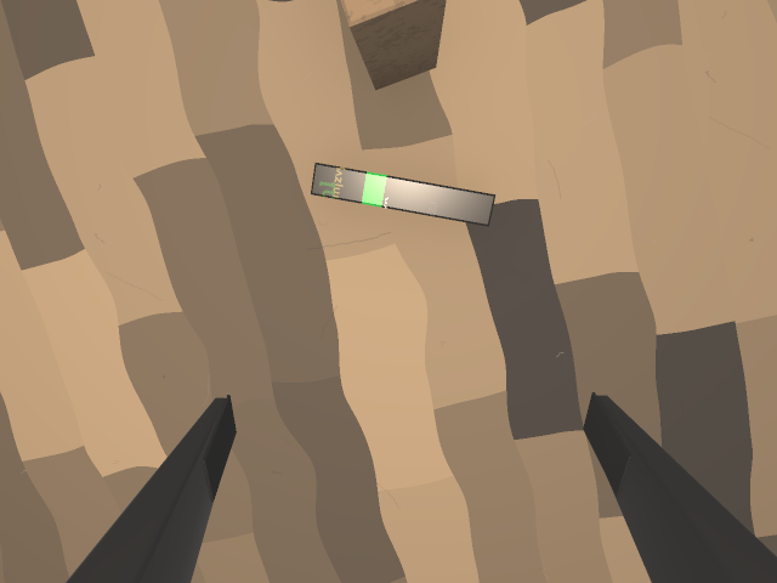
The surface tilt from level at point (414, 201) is 0°.
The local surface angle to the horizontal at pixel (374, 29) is 90°.
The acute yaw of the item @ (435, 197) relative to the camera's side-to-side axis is 10°.
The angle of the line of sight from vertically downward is 11°.
